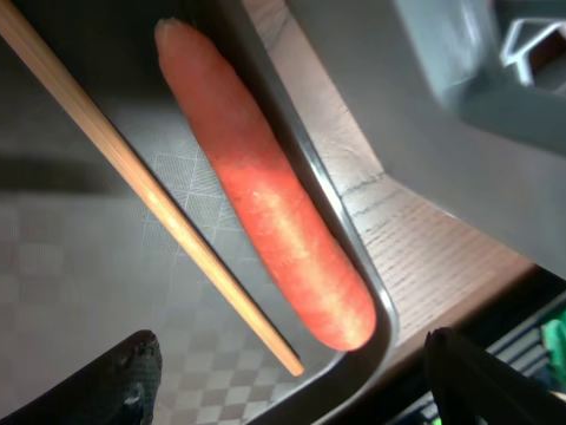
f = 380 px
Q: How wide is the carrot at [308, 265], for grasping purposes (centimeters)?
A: 2.2
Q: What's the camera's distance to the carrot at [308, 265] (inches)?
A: 5.3
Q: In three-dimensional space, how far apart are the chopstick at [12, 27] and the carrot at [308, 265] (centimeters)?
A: 10.7
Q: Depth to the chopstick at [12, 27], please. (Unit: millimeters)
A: 96
